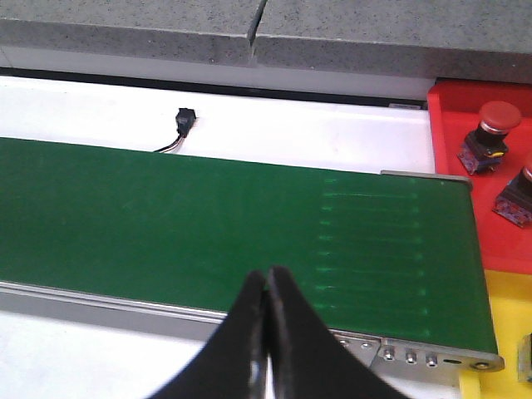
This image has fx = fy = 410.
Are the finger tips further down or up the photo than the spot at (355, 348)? up
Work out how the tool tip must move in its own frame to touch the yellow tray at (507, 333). right by 7.9 inches / down by 6.4 inches / forward by 7.3 inches
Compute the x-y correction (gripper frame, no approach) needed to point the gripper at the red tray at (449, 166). right by 7.9 inches / down by 2.6 inches
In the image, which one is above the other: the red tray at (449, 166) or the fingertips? the red tray at (449, 166)
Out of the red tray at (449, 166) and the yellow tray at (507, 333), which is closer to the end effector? the yellow tray
